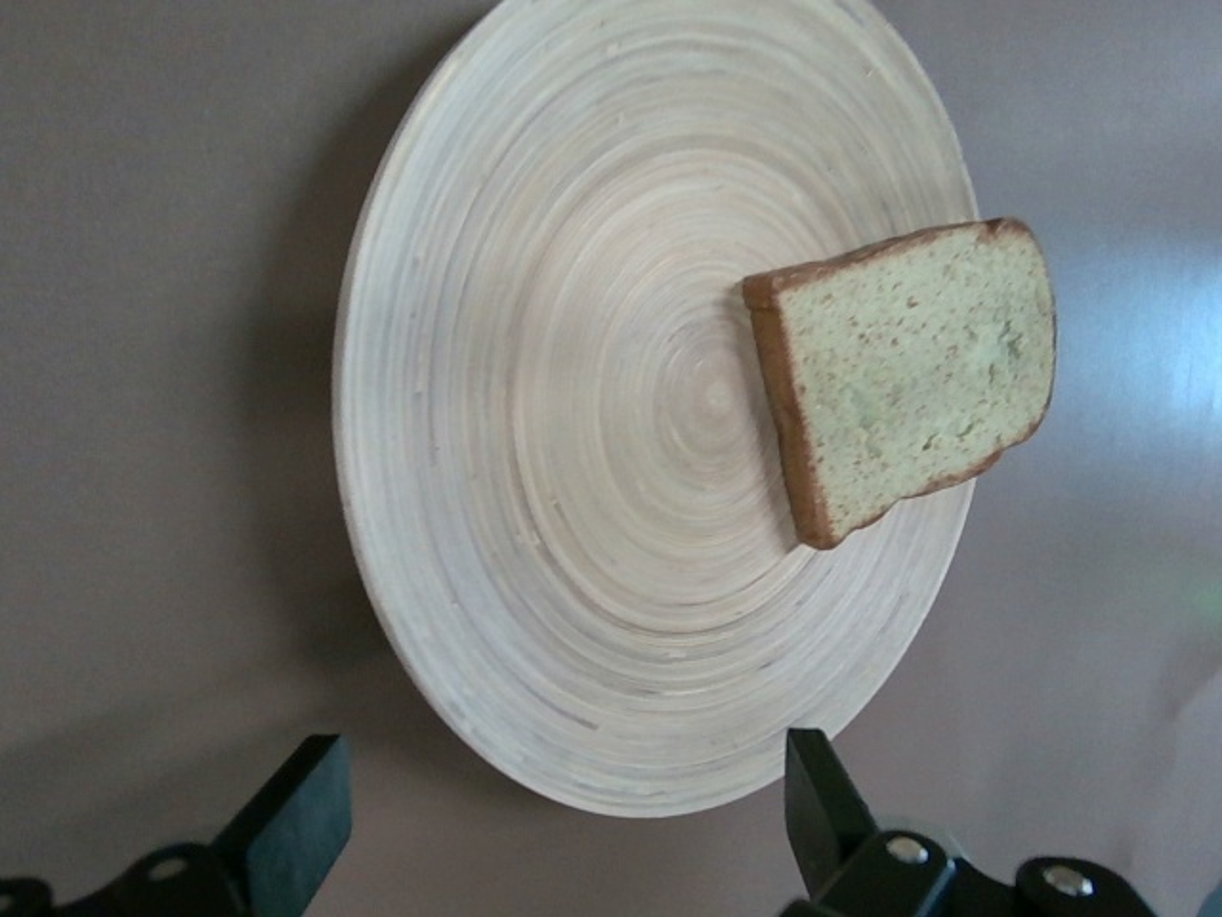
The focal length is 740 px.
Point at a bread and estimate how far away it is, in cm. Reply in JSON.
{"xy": [905, 348], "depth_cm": 30.3}
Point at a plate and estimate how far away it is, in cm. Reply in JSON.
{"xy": [596, 591], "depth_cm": 26.0}
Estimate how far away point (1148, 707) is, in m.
0.654
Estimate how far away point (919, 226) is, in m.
0.321
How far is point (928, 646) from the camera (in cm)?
42.5
